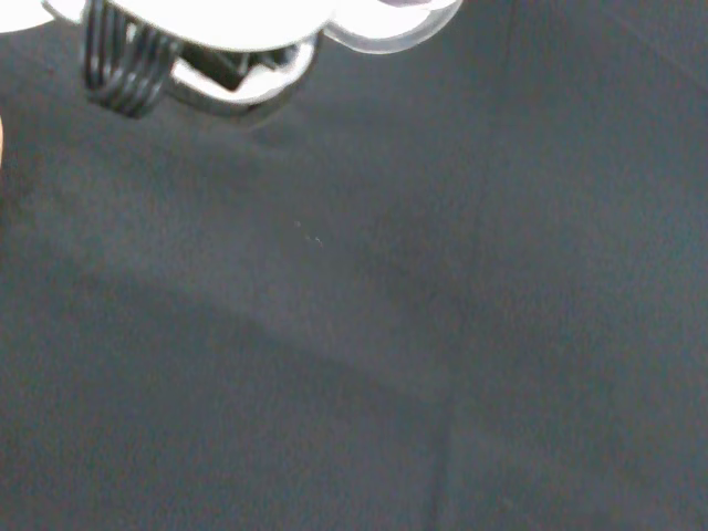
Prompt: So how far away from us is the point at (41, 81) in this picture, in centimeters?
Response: Around 31.8 cm.

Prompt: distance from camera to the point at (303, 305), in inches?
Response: Around 13.4 in.

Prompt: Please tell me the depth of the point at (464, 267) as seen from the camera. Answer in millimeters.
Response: Around 405 mm.

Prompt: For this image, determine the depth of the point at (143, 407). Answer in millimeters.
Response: Around 283 mm.

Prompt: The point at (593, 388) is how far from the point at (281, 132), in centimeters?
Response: Around 24.4 cm.

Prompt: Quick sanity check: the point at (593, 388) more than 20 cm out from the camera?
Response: Yes.

